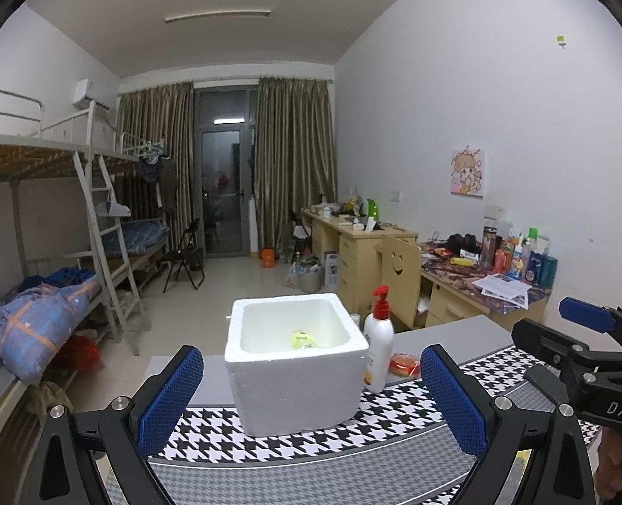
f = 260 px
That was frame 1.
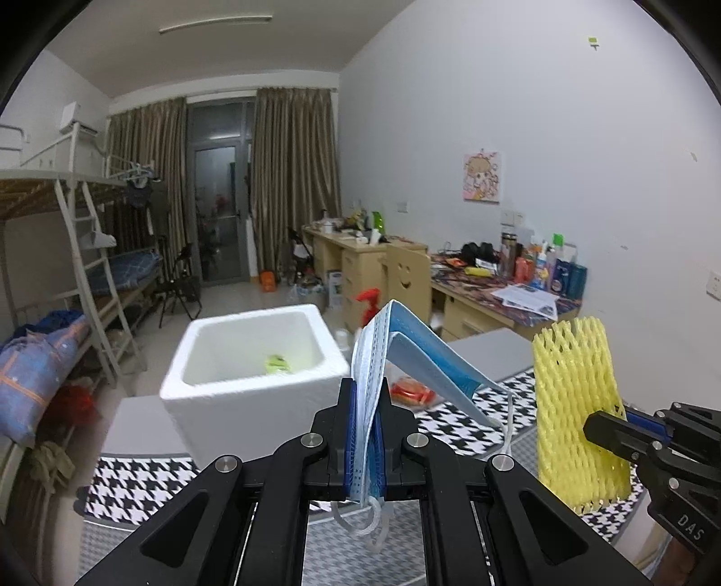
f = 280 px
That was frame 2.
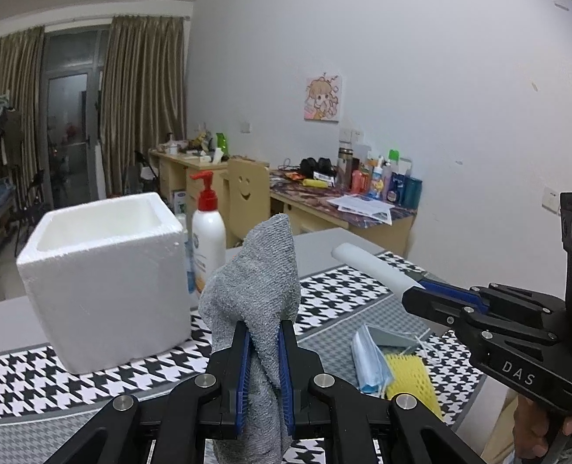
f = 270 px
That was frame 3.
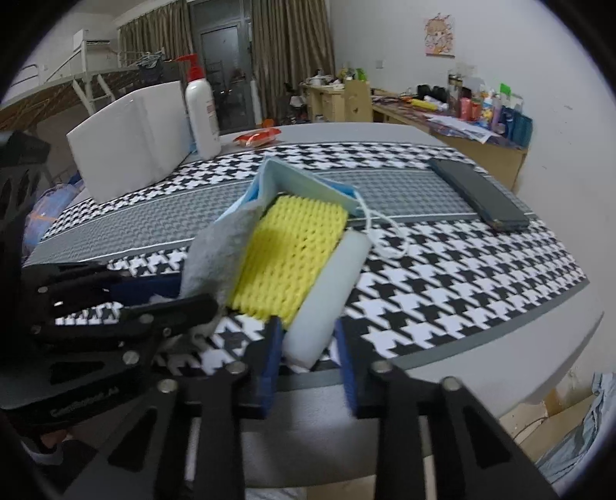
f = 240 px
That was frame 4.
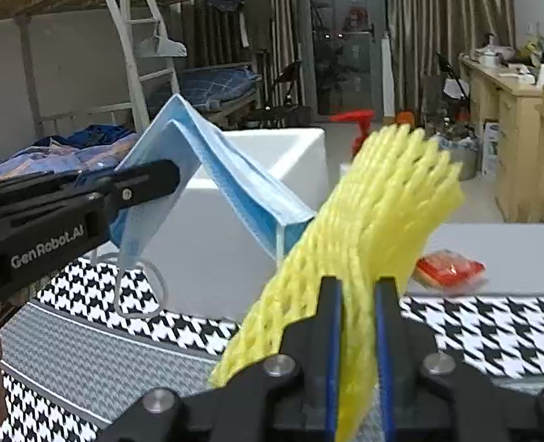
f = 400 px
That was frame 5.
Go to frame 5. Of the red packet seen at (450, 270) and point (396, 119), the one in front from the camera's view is the red packet seen at (450, 270).
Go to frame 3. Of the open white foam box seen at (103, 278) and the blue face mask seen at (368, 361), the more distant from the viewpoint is the blue face mask.
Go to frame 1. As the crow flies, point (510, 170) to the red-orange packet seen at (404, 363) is 1.29 m.
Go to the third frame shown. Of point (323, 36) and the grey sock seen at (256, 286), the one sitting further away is point (323, 36).
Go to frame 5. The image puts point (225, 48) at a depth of 3.78 m.
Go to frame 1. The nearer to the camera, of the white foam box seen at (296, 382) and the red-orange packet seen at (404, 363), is the white foam box.
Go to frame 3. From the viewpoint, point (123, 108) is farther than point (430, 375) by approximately 2.48 m.
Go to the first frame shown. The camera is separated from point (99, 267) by 1.42 m.
